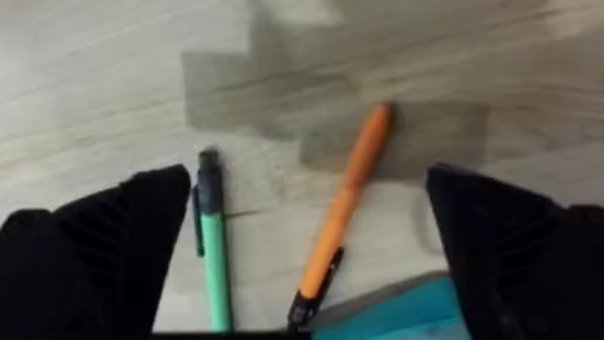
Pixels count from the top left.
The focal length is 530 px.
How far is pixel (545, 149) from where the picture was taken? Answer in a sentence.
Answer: From the viewpoint of this photo, pixel (545, 149) is 0.215 m away.
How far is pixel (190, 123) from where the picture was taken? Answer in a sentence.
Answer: From the viewpoint of this photo, pixel (190, 123) is 0.250 m away.
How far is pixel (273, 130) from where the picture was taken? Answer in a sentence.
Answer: From the viewpoint of this photo, pixel (273, 130) is 0.241 m away.
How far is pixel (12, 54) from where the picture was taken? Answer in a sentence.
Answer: From the viewpoint of this photo, pixel (12, 54) is 0.255 m away.
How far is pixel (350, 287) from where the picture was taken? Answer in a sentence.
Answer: From the viewpoint of this photo, pixel (350, 287) is 0.278 m away.
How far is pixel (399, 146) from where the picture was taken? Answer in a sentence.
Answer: From the viewpoint of this photo, pixel (399, 146) is 0.230 m away.
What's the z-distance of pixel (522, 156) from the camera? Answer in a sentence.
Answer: Relative to the camera, pixel (522, 156) sits at a depth of 0.219 m.
